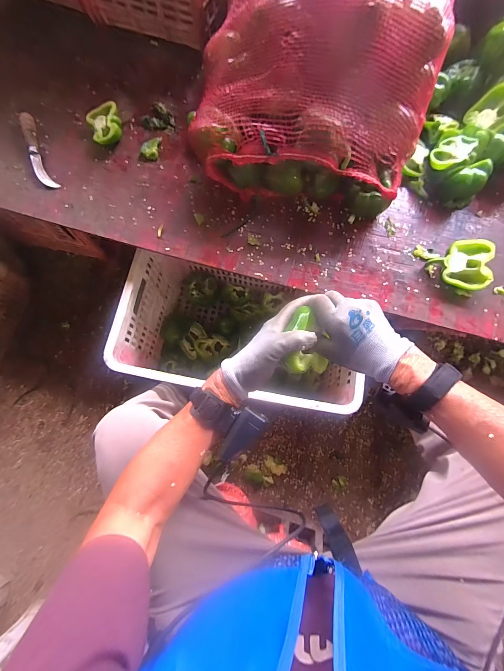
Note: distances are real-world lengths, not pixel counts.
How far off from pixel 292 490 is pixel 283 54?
0.938 metres

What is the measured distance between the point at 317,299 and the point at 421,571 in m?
0.415

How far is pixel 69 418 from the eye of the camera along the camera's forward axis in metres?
0.899

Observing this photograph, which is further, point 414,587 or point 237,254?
point 237,254

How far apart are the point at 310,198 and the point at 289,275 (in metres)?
0.179

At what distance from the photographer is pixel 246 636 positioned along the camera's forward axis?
0.756 ft

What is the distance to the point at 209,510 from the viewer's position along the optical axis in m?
0.429

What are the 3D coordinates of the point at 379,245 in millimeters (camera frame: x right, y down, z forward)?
(255, -181, 599)

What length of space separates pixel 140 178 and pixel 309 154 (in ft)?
1.171

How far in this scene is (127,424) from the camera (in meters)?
0.410

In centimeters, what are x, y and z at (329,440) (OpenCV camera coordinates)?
(22.2, 30.1, 85.7)

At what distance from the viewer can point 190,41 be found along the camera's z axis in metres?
0.710

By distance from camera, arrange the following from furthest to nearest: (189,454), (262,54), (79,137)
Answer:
1. (79,137)
2. (262,54)
3. (189,454)

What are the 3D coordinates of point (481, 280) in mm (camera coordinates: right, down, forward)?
(424, -102, 553)

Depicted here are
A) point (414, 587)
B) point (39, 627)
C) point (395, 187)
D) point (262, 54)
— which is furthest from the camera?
point (395, 187)

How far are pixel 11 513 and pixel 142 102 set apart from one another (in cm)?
119.1

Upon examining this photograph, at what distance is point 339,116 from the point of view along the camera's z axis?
47.3 cm

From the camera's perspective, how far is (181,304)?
3.066 feet

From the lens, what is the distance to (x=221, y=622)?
0.802ft

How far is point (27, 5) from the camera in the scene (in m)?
0.808

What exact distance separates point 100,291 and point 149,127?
20.26 inches

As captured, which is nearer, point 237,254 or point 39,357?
point 237,254

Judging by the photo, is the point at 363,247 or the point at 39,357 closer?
the point at 363,247
